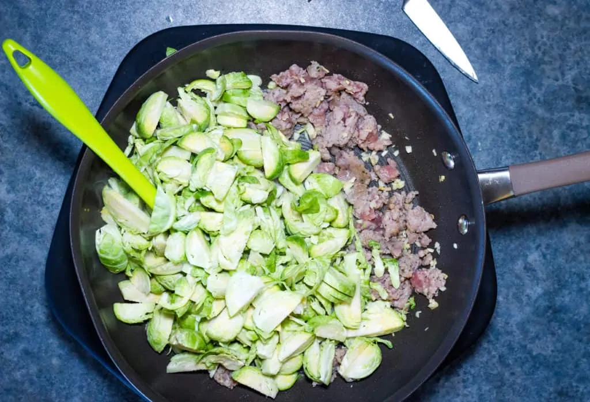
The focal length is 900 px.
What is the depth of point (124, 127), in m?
0.653
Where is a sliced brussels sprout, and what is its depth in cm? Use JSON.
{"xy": [355, 303], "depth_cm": 65.7}
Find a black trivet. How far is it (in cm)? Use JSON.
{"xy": [137, 67], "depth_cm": 67.1}
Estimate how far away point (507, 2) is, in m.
0.745
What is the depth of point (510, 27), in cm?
74.5
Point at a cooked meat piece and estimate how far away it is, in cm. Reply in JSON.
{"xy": [344, 85], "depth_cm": 68.2}
